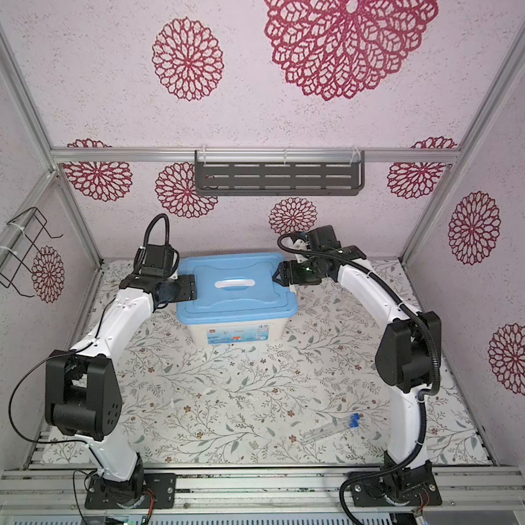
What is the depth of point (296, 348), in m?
1.003
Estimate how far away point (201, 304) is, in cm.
88.2
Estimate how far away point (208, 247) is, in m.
1.251
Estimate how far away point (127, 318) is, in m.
0.559
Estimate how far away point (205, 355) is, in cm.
98.8
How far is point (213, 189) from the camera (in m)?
1.059
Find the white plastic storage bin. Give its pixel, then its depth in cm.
(260, 331), 94.6 cm
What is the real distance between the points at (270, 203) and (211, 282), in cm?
36.9
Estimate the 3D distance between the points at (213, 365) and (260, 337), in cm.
16.0
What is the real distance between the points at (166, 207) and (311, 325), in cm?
62.6
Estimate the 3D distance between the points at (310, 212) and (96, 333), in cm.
85.5
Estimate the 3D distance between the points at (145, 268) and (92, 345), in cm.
24.6
